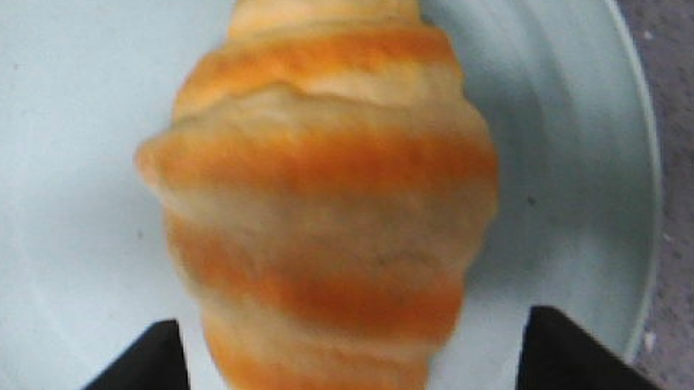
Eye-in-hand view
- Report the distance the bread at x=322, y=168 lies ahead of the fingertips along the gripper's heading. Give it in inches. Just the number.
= 1.4
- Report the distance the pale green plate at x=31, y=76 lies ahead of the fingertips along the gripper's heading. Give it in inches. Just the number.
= 3.0
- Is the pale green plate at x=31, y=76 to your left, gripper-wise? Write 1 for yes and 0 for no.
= 1
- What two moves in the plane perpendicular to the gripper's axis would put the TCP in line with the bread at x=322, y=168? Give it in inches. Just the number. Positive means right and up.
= (-0.3, 0.9)
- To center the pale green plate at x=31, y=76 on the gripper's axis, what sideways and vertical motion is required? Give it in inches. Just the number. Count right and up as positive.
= (-3.1, 1.2)
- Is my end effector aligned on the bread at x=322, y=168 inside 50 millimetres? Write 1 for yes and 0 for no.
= 1
